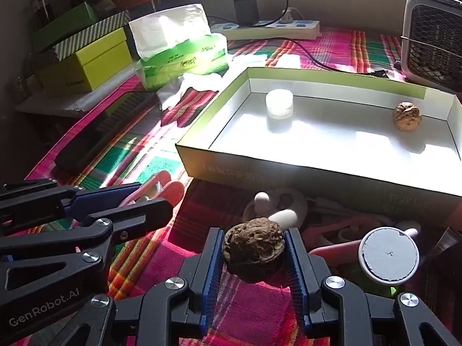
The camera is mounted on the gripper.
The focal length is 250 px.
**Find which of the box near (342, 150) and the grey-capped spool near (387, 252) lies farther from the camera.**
I'd go with the box.

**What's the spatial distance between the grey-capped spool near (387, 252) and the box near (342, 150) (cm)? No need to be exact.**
Just about 11 cm.

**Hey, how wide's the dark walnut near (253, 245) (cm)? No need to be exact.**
The dark walnut near (253, 245): about 3 cm.

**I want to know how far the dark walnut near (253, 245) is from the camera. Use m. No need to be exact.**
0.10 m or so.

